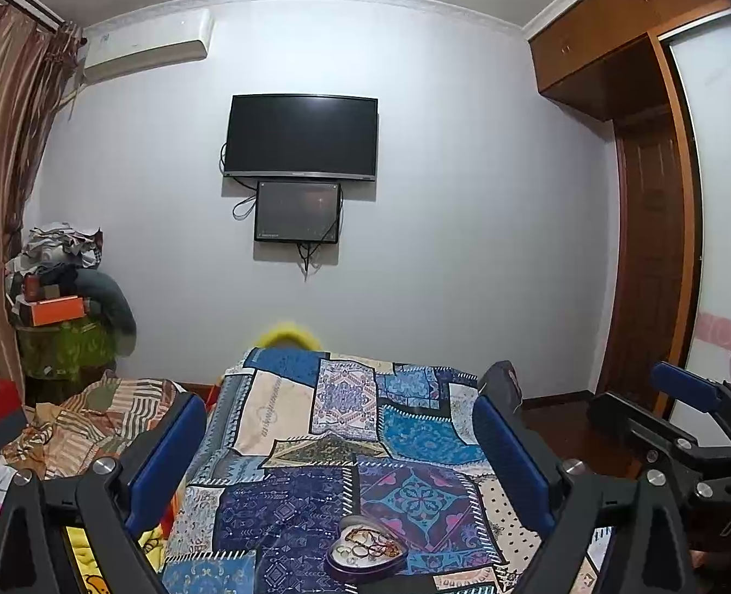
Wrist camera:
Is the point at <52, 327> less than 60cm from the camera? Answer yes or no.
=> No
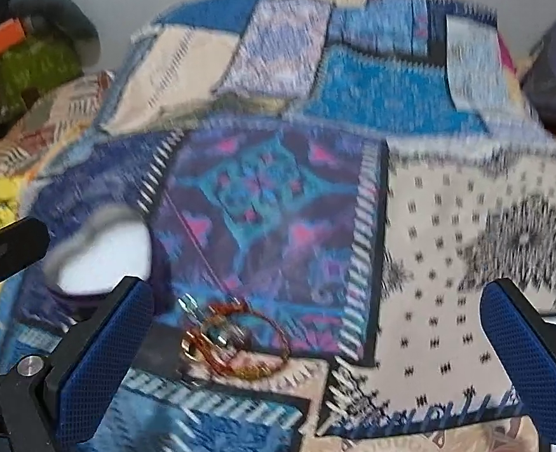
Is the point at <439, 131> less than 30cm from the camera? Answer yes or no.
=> No
